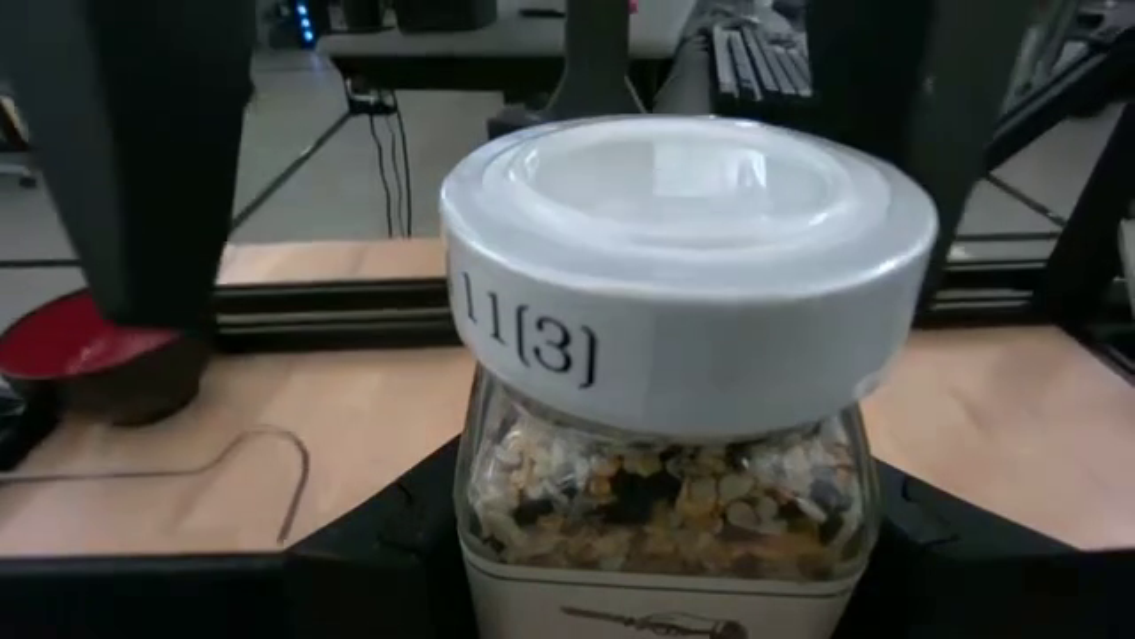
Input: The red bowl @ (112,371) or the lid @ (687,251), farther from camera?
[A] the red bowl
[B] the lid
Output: [A] the red bowl
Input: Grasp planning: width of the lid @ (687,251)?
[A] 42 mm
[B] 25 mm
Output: [A] 42 mm
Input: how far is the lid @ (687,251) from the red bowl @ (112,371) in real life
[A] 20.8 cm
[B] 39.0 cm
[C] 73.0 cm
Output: [B] 39.0 cm
